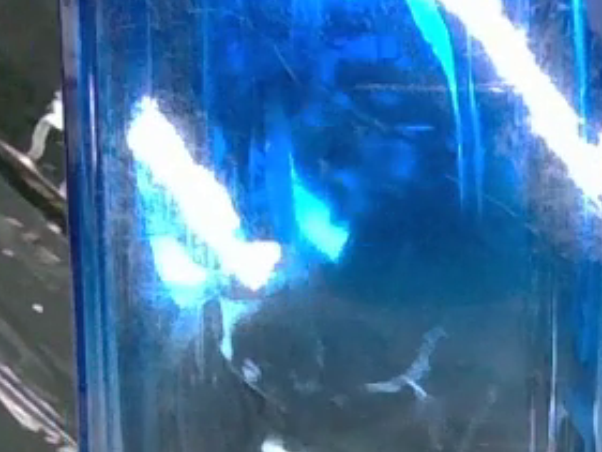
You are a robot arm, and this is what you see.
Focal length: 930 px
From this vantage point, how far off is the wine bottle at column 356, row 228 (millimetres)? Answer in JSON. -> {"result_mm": 93}
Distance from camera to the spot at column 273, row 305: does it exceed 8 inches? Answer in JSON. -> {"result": false}
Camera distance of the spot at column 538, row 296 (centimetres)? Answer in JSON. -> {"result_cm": 9.1}
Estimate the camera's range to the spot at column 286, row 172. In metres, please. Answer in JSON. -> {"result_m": 0.094}
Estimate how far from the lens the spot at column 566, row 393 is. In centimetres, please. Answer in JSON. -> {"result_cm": 9.2}
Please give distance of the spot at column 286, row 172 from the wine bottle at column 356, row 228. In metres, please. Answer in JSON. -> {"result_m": 0.009}
